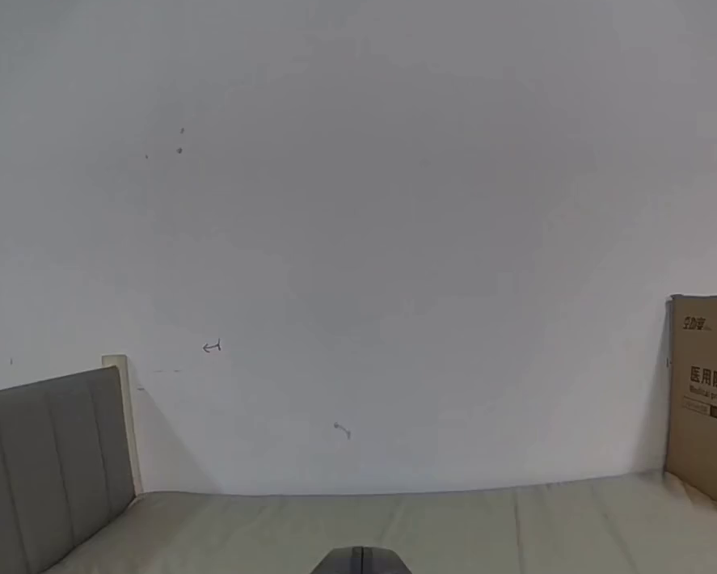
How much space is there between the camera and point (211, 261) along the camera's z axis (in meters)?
1.171

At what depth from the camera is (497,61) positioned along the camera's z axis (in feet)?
3.854

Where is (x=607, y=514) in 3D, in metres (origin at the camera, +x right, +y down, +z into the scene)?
(0.561, 0.490, 0.835)

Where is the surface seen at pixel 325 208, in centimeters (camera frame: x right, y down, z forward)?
(-8.4, -20.1, 116.5)

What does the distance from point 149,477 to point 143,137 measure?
976 millimetres

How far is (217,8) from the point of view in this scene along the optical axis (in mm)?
1229

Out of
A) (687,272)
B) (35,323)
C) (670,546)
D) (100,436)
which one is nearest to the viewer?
(670,546)

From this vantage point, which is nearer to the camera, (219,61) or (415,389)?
(415,389)

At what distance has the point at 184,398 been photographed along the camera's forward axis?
114.9 centimetres

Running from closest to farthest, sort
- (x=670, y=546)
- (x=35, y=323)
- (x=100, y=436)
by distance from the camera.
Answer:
(x=670, y=546)
(x=100, y=436)
(x=35, y=323)

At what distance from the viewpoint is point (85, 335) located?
1.175 m

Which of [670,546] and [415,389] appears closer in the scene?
[670,546]

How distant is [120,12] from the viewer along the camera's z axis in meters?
1.251

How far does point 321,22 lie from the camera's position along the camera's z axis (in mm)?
1206

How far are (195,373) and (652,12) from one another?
5.957ft

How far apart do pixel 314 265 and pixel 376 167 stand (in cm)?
29.8

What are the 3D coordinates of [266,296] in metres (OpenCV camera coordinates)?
(-0.235, 0.021, 1.157)

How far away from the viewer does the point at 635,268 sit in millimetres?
1119

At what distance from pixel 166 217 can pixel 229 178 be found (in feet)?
0.669

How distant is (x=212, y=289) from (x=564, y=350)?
93.5 cm

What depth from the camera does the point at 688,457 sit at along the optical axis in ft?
3.148

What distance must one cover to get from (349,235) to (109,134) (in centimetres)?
80.0

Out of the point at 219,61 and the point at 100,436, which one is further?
the point at 219,61
